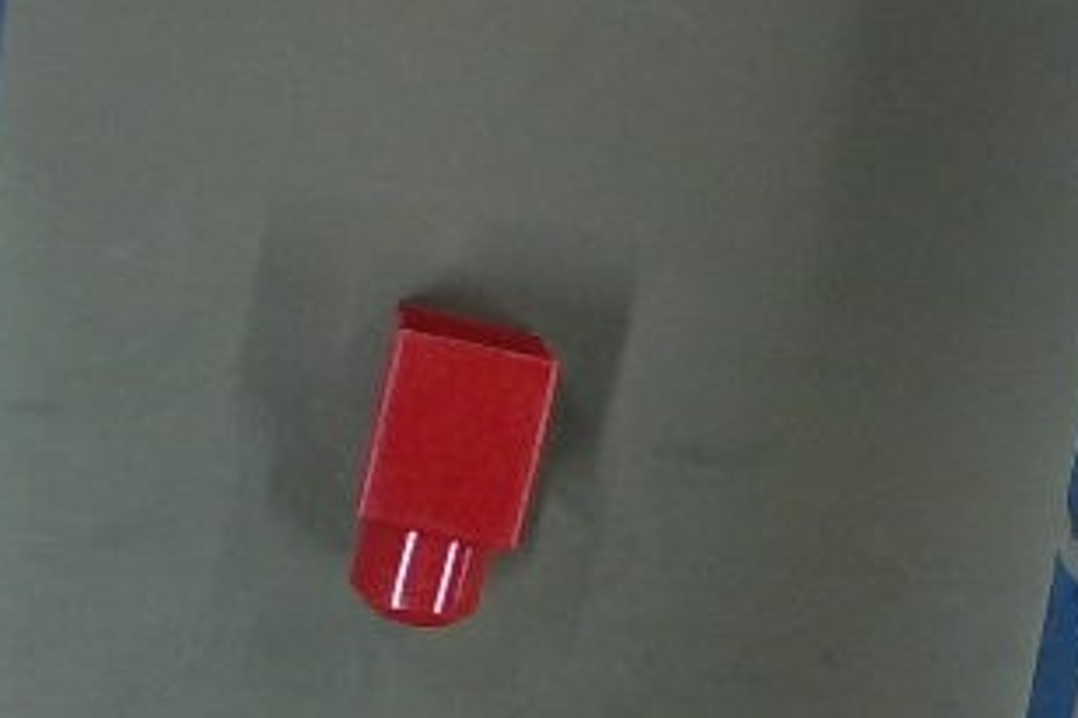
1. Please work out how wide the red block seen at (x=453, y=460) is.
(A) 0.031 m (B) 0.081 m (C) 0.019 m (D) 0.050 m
A
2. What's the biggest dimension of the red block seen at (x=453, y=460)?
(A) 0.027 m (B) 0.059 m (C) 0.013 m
B
